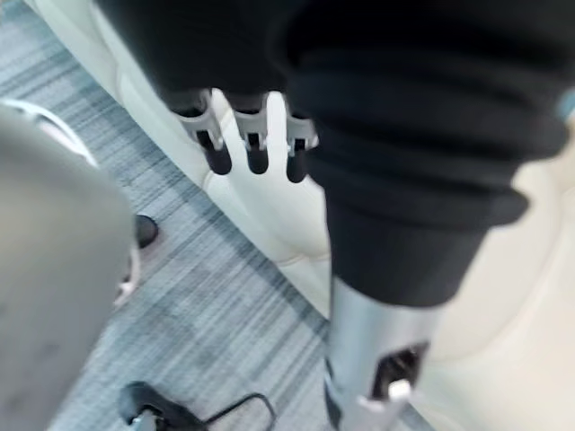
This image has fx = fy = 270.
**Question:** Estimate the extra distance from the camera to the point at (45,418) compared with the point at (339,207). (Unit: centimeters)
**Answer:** 5.3 centimeters.

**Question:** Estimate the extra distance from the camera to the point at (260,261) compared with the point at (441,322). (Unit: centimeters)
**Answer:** 31.8 centimeters.

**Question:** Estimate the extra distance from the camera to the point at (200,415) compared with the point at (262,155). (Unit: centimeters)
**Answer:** 35.7 centimeters.

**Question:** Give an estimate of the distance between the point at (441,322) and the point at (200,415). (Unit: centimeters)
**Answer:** 49.0 centimeters.

